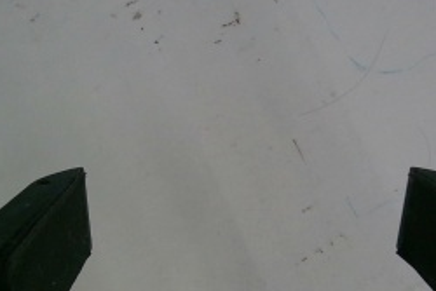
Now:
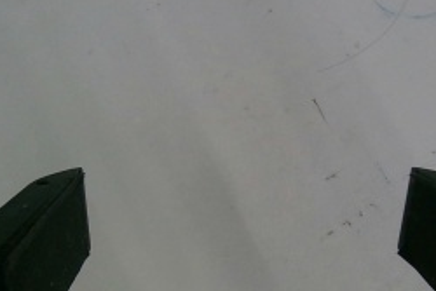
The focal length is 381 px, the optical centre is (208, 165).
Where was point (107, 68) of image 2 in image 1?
[111, 104]
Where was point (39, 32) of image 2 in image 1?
[51, 68]
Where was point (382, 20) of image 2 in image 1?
[355, 73]
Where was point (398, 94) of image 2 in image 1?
[367, 139]
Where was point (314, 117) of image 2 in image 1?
[294, 156]
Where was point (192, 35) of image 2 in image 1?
[189, 78]
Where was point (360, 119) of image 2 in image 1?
[333, 159]
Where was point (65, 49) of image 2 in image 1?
[74, 85]
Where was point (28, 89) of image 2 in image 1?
[38, 119]
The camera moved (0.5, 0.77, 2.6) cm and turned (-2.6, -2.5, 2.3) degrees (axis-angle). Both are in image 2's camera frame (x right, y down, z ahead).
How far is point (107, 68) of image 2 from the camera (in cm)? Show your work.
Match in image 1: (111, 104)
Lens distortion: small
Without the rotation = (111, 104) rotated by (2.6, 2.5, -2.3) degrees = (125, 90)
Shift in y = 90 − 68 = 22 px
Pixels from centre = 90 − 165 = -75 px
Depth = (focal length × move down − pixels from centre × move ahead) ÷ shift = (381 × 0.77 − (-75) × 2.6) ÷ 22 = (293.37 − (-195)) ÷ 22 = 488.37 ÷ 22 = 22.2 cm
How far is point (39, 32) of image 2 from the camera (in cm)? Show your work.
Match in image 1: (51, 68)
Lens distortion: small
Without the rotation = (51, 68) rotated by (2.6, 2.5, -2.3) degrees = (64, 57)
Shift in x = 64 − 39 = 25 px
Pixels from centre = 64 − 208 = -144 px
Depth = (focal length × move right − pixels from centre × move ahead) ÷ shift = (381 × 0.5 − (-144) × 2.6) ÷ 25 = (190.5 − (-374.4)) ÷ 25 = 564.9 ÷ 25 = 22.6 cm
